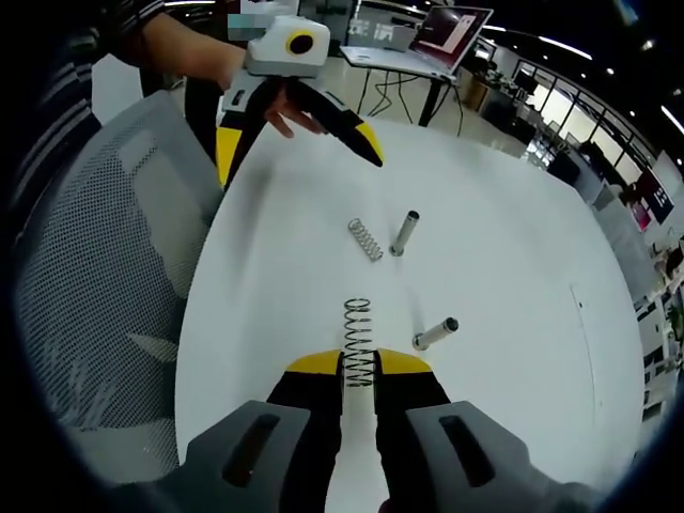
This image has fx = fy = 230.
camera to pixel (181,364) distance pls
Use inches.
6 inches
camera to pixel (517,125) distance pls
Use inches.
129 inches
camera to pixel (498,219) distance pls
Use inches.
13 inches
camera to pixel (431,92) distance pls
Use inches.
24 inches
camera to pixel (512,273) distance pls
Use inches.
10 inches
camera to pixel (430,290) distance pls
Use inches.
9 inches
